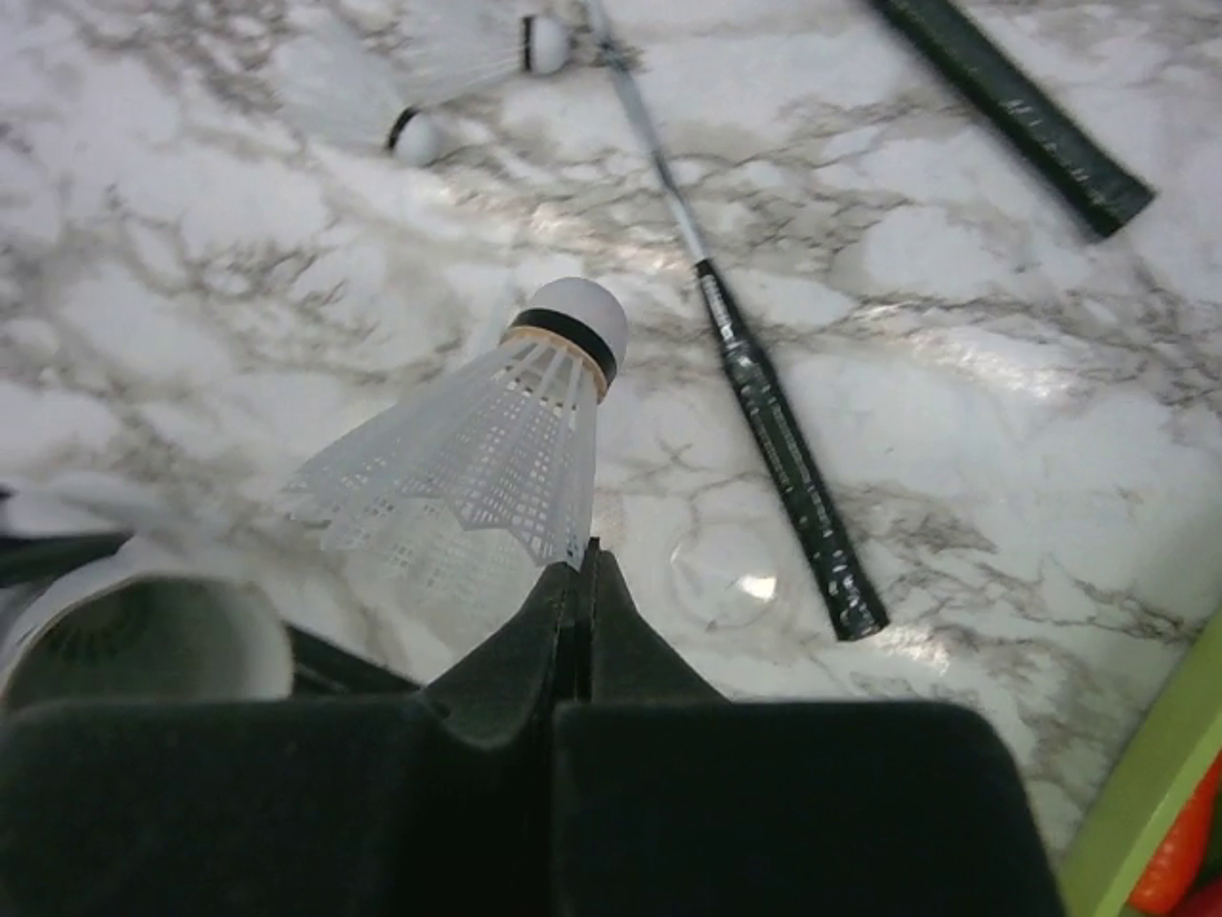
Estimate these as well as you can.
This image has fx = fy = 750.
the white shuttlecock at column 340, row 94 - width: 0.055 m
